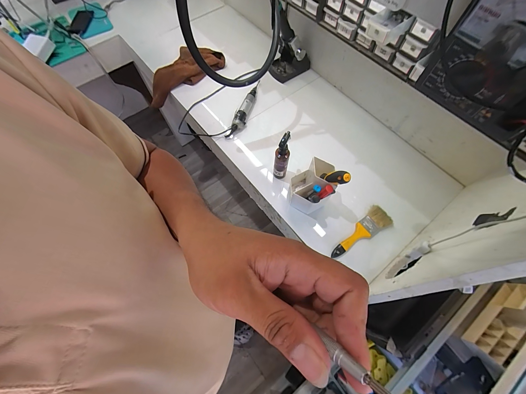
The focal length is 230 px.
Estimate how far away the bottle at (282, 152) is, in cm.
60.2
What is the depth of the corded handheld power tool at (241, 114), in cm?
77.5
